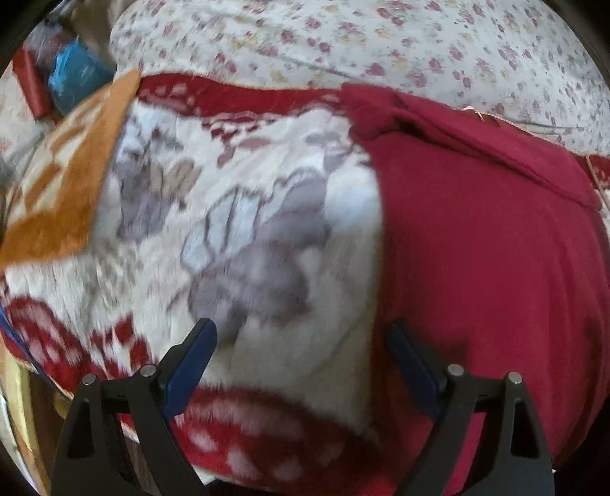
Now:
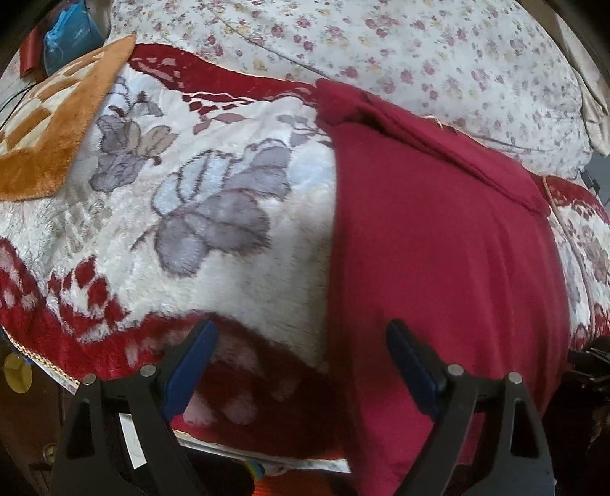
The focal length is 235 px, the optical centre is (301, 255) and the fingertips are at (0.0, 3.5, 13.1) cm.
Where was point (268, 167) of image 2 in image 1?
[302, 207]
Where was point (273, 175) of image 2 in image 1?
[309, 217]
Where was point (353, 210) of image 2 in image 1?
[401, 244]
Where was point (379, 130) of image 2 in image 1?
[421, 138]
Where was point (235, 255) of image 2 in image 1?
[275, 322]
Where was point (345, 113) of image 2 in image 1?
[379, 125]
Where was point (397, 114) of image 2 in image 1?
[435, 115]
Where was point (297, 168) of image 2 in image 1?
[336, 201]
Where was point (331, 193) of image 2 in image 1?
[377, 228]
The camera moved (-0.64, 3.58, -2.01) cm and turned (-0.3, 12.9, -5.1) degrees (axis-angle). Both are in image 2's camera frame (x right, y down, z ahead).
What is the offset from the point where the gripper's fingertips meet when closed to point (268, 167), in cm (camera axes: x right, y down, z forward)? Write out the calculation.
Same point in image 1: (302, 207)
Lens distortion: too large to triangulate
Estimated depth ≈ 17.8 cm
Right of the camera ≈ -2.6 cm
Down from the camera ≈ -7.1 cm
Offset = (right, down, depth) - fingertips = (-2.6, -7.1, 17.8) - (0.0, 3.5, 13.1) = (-2.6, -10.6, 4.7) cm
Between the fingers? no
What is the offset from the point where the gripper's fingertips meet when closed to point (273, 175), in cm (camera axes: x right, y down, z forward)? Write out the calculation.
Same point in image 1: (309, 217)
Lens distortion: too large to triangulate
Estimated depth ≈ 17.6 cm
Right of the camera ≈ -2.2 cm
Down from the camera ≈ -6.3 cm
Offset = (right, down, depth) - fingertips = (-2.2, -6.3, 17.6) - (0.0, 3.5, 13.1) = (-2.2, -9.8, 4.5) cm
Between the fingers? no
